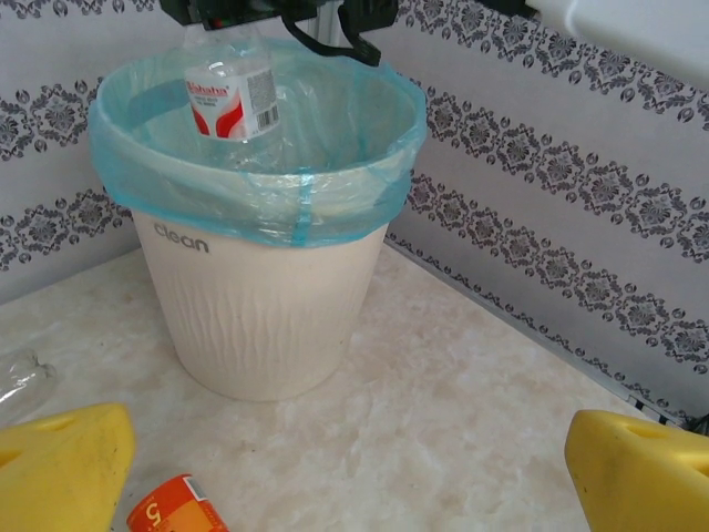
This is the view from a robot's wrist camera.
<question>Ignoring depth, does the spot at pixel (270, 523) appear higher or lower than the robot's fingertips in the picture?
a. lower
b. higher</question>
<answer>a. lower</answer>
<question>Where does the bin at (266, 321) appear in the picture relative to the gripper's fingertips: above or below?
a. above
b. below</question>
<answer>a. above</answer>
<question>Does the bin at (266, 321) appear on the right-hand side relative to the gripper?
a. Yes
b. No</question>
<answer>b. No</answer>
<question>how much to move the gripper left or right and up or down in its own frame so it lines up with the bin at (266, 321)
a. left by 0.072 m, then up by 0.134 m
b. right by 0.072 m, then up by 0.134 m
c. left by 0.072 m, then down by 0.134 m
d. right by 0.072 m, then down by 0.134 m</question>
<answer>c. left by 0.072 m, then down by 0.134 m</answer>
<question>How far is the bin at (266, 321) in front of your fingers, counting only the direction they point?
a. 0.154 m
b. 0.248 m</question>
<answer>b. 0.248 m</answer>
